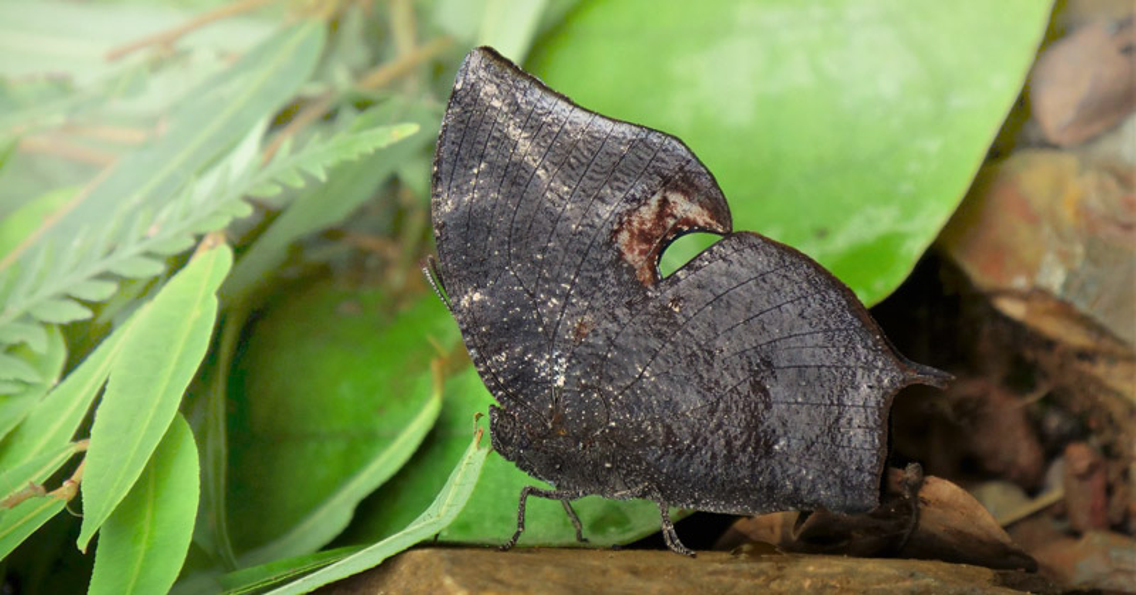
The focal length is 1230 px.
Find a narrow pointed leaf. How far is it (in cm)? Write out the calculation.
Position in the image: (149, 384)
Endpoints: (78, 543), (215, 247)
Span in the image = √((215 − 78)² + (543 − 247)²) = 326 px
Actual span ≈ 2.7 cm
Depth = focal length × actual span / span in the image = 1230 × 2.7 / 326 = 10.2 cm
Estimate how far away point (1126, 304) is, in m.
0.118
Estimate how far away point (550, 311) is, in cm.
9.6
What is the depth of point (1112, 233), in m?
0.121
